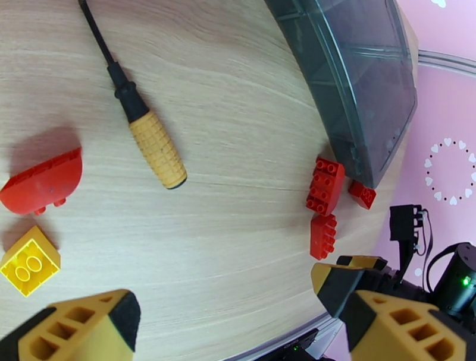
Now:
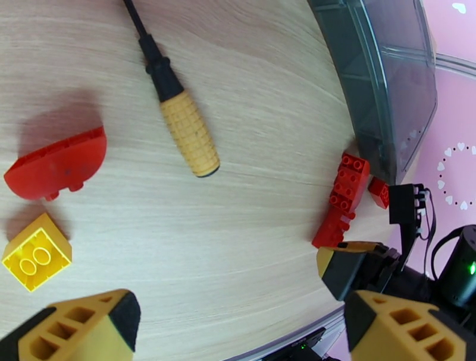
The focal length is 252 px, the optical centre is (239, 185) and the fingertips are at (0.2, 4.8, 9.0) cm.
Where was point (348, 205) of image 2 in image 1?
[324, 208]
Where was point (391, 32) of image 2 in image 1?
[360, 33]
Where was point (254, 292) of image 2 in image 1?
[237, 295]
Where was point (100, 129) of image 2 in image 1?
[79, 149]
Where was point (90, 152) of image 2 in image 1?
[70, 172]
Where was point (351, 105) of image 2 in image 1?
[322, 110]
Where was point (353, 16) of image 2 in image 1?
[312, 23]
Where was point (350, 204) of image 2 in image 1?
[326, 207]
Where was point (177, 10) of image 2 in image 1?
[142, 36]
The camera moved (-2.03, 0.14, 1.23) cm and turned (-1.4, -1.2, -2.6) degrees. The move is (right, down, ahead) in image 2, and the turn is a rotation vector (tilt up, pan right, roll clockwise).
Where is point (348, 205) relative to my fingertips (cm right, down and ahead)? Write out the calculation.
Same point in image 1: (324, 208)
Lens distortion: too large to triangulate
Depth ≈ 26.2 cm
Right of the camera ≈ 12.2 cm
Down from the camera ≈ 2.2 cm
From the fingertips = (right, down, depth) - fingertips = (12.2, 2.2, 26.2) - (0.2, 4.8, 9.0) = (12.0, -2.6, 17.2) cm
Would closing now pinch that exact spot? no
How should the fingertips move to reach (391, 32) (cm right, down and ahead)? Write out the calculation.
Same point in image 1: (360, 33)
Lens distortion: too large to triangulate
Depth ≈ 15.7 cm
Right of the camera ≈ 13.6 cm
Down from the camera ≈ -13.8 cm
From the fingertips = (right, down, depth) - fingertips = (13.6, -13.8, 15.7) - (0.2, 4.8, 9.0) = (13.4, -18.6, 6.7) cm
Would closing now pinch that exact spot? no
